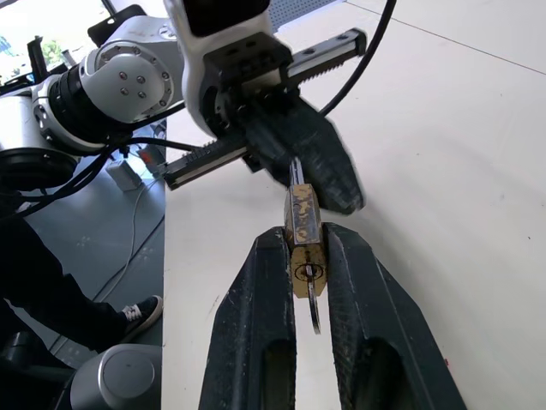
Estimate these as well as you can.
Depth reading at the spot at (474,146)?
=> 26.2 centimetres
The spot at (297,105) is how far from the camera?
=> 16.4 centimetres
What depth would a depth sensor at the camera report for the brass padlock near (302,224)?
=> 9.4 centimetres
